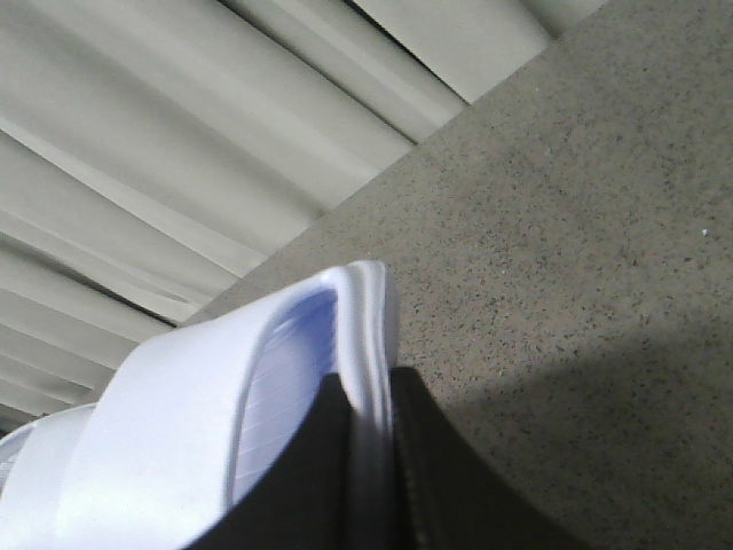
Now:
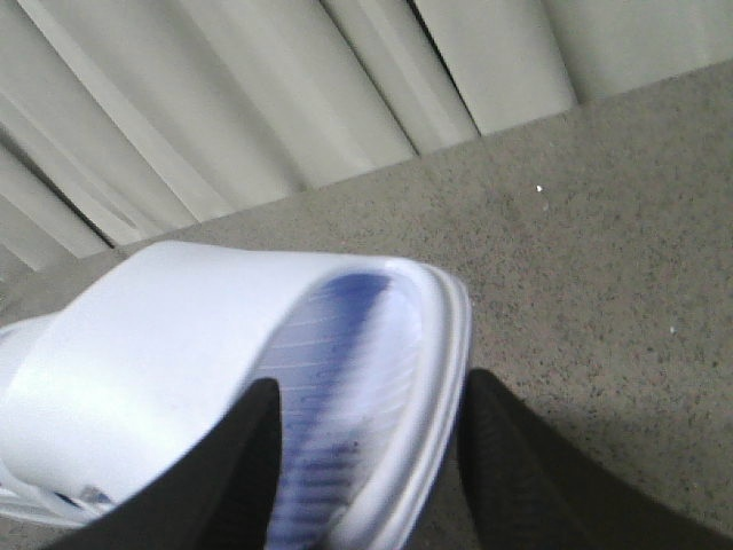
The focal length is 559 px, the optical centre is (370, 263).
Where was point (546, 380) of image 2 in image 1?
[592, 324]
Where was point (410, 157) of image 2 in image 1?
[408, 150]
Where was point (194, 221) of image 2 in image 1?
[236, 279]
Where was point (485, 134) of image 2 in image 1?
[472, 102]
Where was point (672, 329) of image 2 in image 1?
[705, 231]
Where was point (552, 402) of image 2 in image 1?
[604, 344]
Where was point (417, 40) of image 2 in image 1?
[374, 38]
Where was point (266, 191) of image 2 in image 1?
[289, 229]
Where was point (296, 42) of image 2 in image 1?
[265, 82]
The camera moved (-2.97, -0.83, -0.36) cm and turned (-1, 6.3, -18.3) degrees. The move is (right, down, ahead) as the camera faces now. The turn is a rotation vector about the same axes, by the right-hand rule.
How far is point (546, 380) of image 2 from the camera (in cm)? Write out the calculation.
Match in image 1: (592, 324)
Lens distortion: small
Corrected for the turn = (592, 324) rotated by (1, -6.3, 18.3) degrees = (497, 367)
Disparity in x = 497 - 546 = -49 px
Pixels from centre = 497 - 370 = 127 px
Depth = (focal length × move right - pixels from centre × move ahead) / disparity = (559 × (-2.97) - 127 × (-0.36)) / (-49) = (-1660.23 - (-45.72)) / (-49) = -1614.51 / (-49) = 32.9 cm
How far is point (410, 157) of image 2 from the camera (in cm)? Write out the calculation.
Match in image 1: (408, 150)
Lens distortion: small
Corrected for the turn = (408, 150) rotated by (1, -6.3, 18.3) degrees = (383, 148)
Disparity in x = 383 - 410 = -27 px
Pixels from centre = 383 - 370 = 13 px
Depth = (focal length × move right - pixels from centre × move ahead) / disparity = (559 × (-2.97) - 13 × (-0.36)) / (-27) = (-1660.23 - (-4.68)) / (-27) = -1655.55 / (-27) = 61.3 cm
